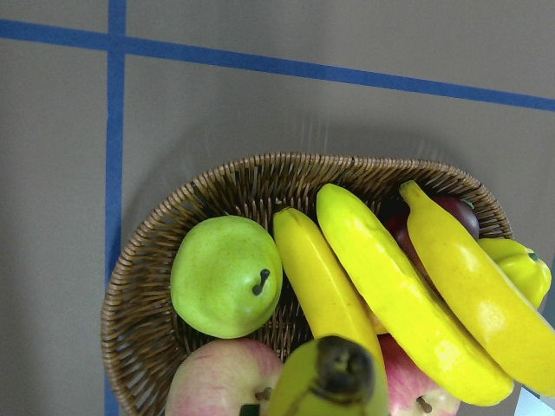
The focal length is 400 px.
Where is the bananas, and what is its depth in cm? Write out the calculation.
Position in the image: (390, 287)
Edges: (379, 321), (425, 283)
Size in pixels = √((425 − 379)² + (321 − 283)²) = 60 px
True size ≈ 3.5 cm
Depth = focal length × true size ÷ size in pixels = 400 × 3.5 ÷ 60 = 23.3 cm
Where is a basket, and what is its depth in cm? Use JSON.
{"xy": [130, 287], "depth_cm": 25.3}
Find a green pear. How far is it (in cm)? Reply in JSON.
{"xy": [222, 273], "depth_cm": 23.0}
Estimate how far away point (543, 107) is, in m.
0.357
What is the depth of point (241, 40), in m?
0.273
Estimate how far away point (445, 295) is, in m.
0.227
